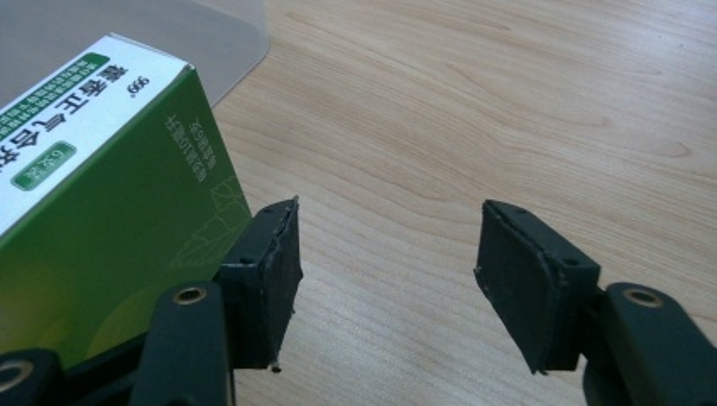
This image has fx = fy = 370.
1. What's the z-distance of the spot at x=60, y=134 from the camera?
The depth is 73 mm.
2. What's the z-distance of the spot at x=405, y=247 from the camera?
The depth is 164 mm.
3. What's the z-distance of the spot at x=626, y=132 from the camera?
The depth is 203 mm.
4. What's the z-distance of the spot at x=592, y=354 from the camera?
The depth is 68 mm.
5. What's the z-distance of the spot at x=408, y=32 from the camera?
The depth is 246 mm.
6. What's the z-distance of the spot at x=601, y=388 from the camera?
The depth is 65 mm.
